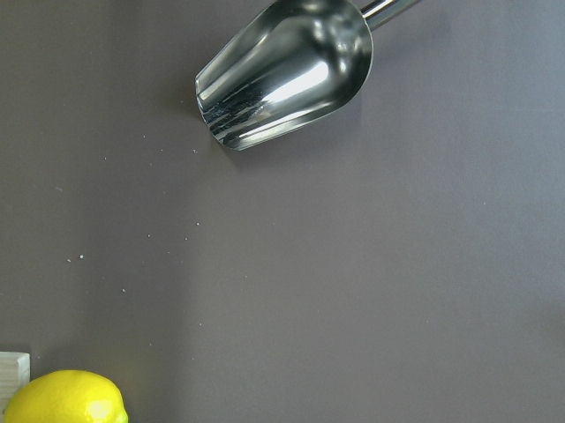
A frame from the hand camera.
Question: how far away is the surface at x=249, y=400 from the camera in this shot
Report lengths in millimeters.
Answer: 356 millimeters

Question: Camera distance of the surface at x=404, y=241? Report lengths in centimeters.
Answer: 35.9 centimeters

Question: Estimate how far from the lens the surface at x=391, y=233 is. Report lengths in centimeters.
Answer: 35.8 centimeters

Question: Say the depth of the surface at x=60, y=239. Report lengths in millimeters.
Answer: 347 millimeters

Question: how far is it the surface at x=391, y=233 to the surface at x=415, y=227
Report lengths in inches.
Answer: 0.9 inches

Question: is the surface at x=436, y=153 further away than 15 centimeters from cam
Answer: yes

